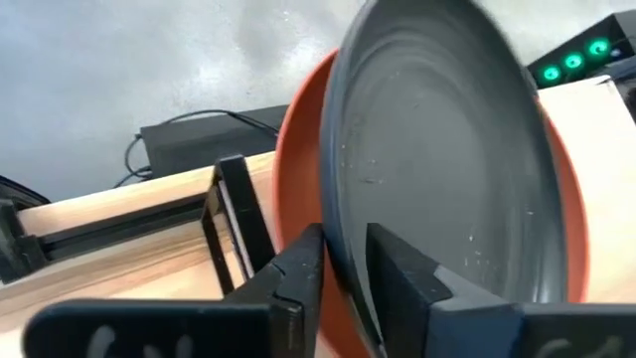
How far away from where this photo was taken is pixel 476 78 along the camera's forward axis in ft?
0.633

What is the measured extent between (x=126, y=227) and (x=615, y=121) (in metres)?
0.457

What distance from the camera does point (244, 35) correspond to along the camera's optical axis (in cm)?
131.5

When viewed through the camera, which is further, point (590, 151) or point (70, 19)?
point (70, 19)

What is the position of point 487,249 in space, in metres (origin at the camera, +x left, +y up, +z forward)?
(-0.095, -0.038, 0.183)

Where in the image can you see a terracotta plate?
[299,170]

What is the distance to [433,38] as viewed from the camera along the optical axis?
0.560ft

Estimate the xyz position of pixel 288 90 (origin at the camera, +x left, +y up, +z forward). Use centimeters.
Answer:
(13.0, 37.4, 131.8)

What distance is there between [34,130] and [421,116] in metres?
1.220

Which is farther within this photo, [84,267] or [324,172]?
[84,267]

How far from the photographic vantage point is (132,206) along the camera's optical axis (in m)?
0.271

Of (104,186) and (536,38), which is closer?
(104,186)

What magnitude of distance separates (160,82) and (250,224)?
3.960ft

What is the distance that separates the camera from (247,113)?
0.721 metres

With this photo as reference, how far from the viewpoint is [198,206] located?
0.284 meters

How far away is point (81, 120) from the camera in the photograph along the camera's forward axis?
3.330 feet

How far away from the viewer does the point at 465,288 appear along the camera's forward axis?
6.3cm

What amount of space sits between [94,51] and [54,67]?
0.131 m
